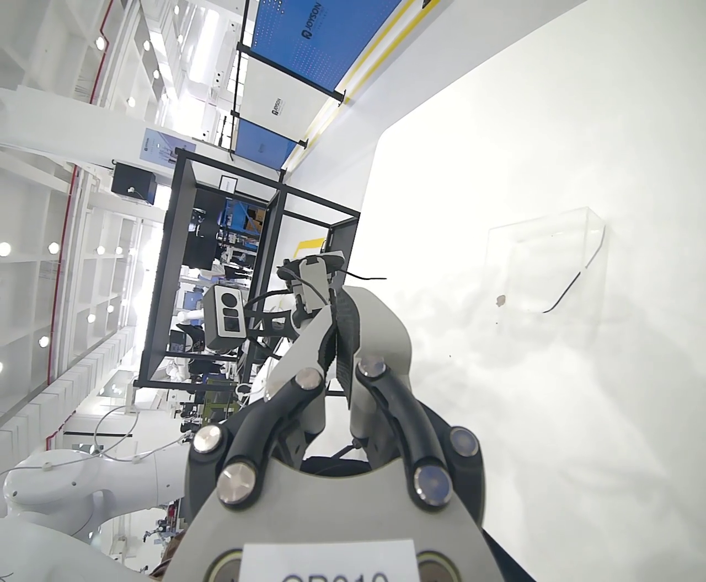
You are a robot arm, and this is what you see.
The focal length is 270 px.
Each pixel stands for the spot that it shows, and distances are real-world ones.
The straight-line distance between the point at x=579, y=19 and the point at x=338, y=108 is 3189 millimeters.
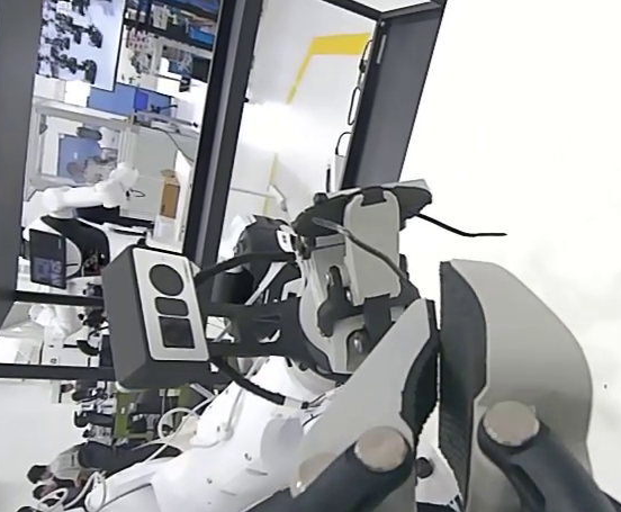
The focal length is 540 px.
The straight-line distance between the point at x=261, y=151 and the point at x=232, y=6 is 2465 millimeters.
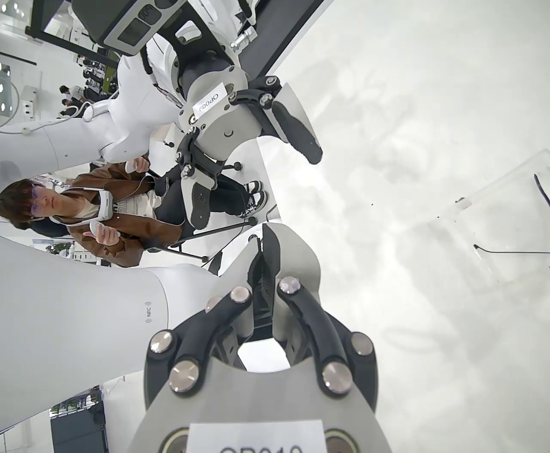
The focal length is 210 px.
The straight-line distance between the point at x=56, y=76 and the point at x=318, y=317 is 4261 millimeters.
